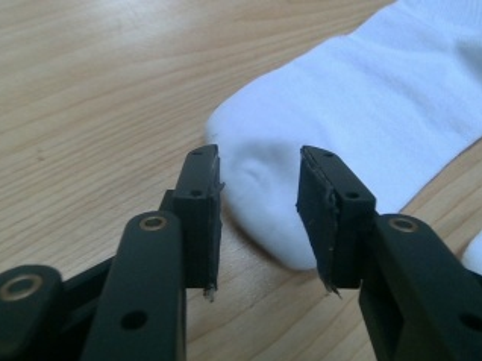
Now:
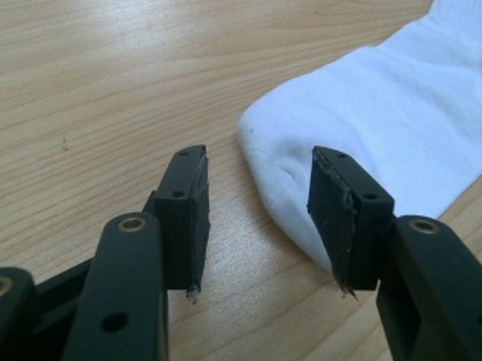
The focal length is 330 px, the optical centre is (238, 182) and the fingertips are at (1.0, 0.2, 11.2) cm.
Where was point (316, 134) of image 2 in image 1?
[281, 133]
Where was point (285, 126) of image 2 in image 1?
[251, 127]
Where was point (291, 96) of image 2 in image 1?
[259, 94]
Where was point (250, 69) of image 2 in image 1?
[220, 66]
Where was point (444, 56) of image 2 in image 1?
[418, 42]
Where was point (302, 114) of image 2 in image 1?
[268, 113]
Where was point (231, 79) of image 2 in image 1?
[200, 78]
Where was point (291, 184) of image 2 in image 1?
[254, 185]
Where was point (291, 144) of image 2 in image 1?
[255, 146]
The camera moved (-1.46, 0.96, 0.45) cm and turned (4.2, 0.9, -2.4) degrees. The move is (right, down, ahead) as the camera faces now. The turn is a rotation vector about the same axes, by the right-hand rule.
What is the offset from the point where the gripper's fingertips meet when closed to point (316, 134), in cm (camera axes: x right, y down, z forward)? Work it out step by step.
In image 1: (281, 133)
Lens distortion: small
With the camera's turn undone = (281, 133) rotated by (-4.2, -0.9, 2.4) degrees = (277, 159)
Parallax in x = 277 − 316 = -39 px
Pixels from centre = 277 − 238 = 39 px
Depth = (focal length × move right − pixels from centre × move ahead) ÷ parallax = (330 × (-1.46) − 39 × 0.45) ÷ (-39) = (-481.8 − 17.55) ÷ (-39) = -499.35 ÷ (-39) = 12.8 cm
Right of the camera = (x − centre x) × depth ÷ focal length = (316 − 238) × 12.8 ÷ 330 = 3.0 cm
Down from the camera = (y − centre y) × depth ÷ focal length = (134 − 182) × 12.8 ÷ 330 = -1.9 cm
From the fingertips = (right, down, depth) − fingertips = (3.0, -1.9, 12.8) − (1.0, 0.2, 11.2) = (2.0, -2.1, 1.6) cm
Would closing now pinch that exact spot? no
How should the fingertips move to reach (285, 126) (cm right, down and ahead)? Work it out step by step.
In image 1: (251, 127)
Lens distortion: small
With the camera's turn undone = (251, 127) rotated by (-4.2, -0.9, 2.4) degrees = (247, 152)
Parallax in x = 247 − 285 = -38 px
Pixels from centre = 247 − 238 = 9 px
Depth = (focal length × move right − pixels from centre × move ahead) ÷ parallax = (330 × (-1.46) − 9 × 0.45) ÷ (-38) = (-481.8 − 4.05) ÷ (-38) = -485.85 ÷ (-38) = 12.8 cm
Right of the camera = (x − centre x) × depth ÷ focal length = (285 − 238) × 12.8 ÷ 330 = 1.8 cm
Down from the camera = (y − centre y) × depth ÷ focal length = (126 − 182) × 12.8 ÷ 330 = -2.2 cm
From the fingertips = (right, down, depth) − fingertips = (1.8, -2.2, 12.8) − (1.0, 0.2, 11.2) = (0.8, -2.4, 1.6) cm
Would closing now pinch that exact spot? no
